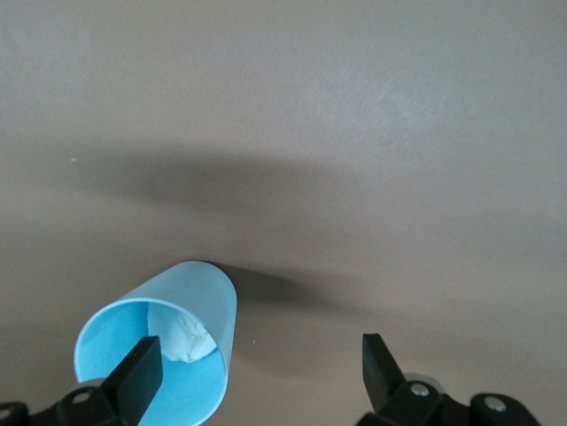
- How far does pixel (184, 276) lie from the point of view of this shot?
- about 20.8 cm
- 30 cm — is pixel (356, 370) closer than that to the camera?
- yes
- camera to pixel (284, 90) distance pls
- about 21.2 cm
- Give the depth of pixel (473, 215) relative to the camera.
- about 22.2 cm
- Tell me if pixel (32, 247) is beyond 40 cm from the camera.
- no
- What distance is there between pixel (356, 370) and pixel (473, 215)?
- about 13.8 cm
